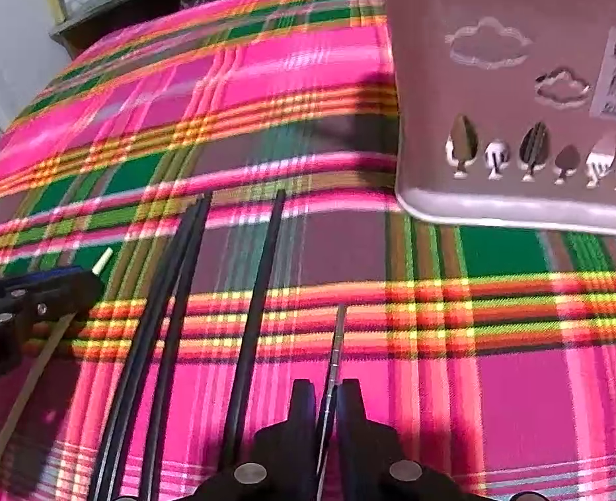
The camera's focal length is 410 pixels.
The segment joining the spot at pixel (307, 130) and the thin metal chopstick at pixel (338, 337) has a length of 12.8 cm.
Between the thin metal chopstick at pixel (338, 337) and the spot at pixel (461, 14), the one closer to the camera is the spot at pixel (461, 14).
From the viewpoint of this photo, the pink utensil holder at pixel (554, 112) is 11.5 cm away.
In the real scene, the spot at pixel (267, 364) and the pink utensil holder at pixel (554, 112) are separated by 13.6 cm, point to point.
